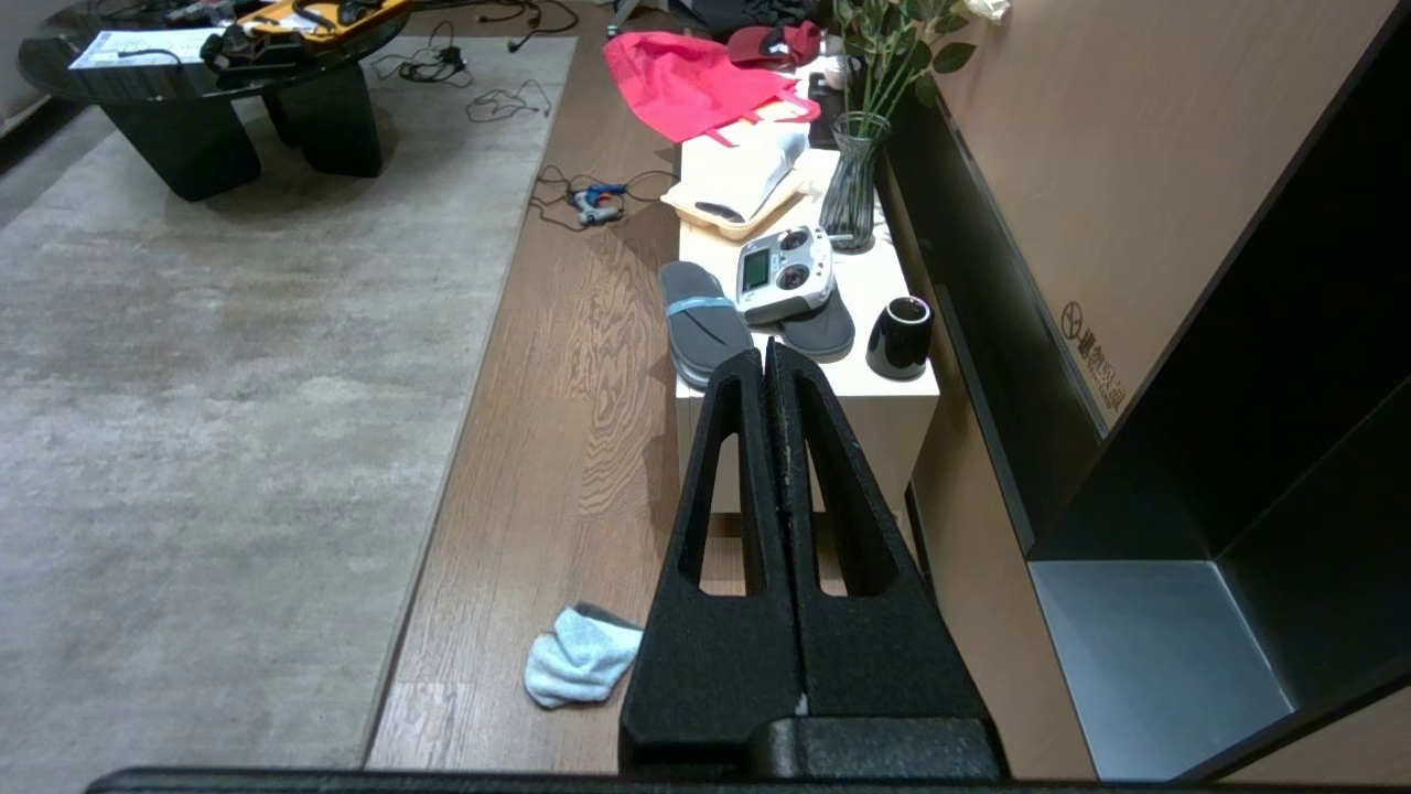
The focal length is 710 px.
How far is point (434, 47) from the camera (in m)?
2.76
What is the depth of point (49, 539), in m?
1.29
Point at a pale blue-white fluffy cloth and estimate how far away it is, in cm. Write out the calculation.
Location: (580, 657)
Edges: (551, 708), (606, 610)
Size in pixels = √((606 - 551)² + (708 - 610)²) = 112 px
Physical size ≈ 17.4 cm
Depth = focal length × physical size / size in pixels = 710 × 17.4 / 112 = 110.3 cm
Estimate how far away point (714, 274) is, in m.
1.18
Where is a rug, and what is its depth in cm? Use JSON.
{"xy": [247, 329], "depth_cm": 168.1}
